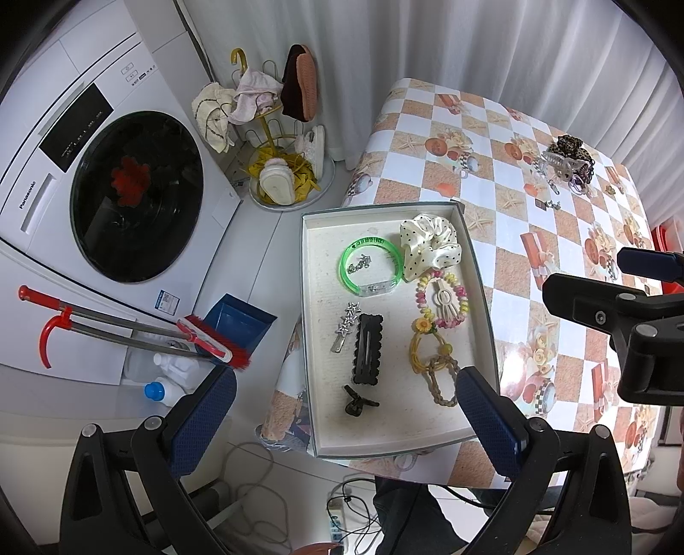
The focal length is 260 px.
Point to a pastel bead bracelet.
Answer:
(442, 299)

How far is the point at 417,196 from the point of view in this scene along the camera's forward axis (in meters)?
0.364

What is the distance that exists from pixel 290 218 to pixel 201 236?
36.6cm

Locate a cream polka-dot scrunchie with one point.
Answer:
(431, 246)

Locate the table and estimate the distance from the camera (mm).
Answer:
[512,238], 335 mm

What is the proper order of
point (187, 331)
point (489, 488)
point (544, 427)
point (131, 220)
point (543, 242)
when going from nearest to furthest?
point (544, 427), point (489, 488), point (543, 242), point (131, 220), point (187, 331)

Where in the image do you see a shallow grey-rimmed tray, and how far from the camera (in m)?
(481, 299), 0.282 m

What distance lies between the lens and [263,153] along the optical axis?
1058 millimetres

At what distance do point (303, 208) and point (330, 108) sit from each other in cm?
42.8

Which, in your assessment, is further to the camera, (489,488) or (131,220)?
(131,220)

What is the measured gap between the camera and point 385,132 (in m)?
0.416

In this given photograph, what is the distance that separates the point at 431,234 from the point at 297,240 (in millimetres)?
769

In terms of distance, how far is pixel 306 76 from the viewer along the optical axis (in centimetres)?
56.6

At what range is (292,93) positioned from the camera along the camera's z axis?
606mm

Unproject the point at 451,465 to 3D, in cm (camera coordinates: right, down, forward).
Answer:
(12.9, 21.0, 24.9)

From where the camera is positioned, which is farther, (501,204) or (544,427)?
(501,204)

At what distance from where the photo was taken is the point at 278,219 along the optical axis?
3.413 feet

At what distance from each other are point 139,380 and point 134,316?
0.219m

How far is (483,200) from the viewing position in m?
0.359

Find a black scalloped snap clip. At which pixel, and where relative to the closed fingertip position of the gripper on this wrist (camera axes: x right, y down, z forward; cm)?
[367, 349], offset (2.5, 3.1, 16.3)

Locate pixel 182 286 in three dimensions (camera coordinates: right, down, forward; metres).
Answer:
(-0.576, -0.018, 0.810)

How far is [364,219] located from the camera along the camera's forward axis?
344 mm

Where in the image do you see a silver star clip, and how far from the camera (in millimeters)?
[346, 325], 305 millimeters
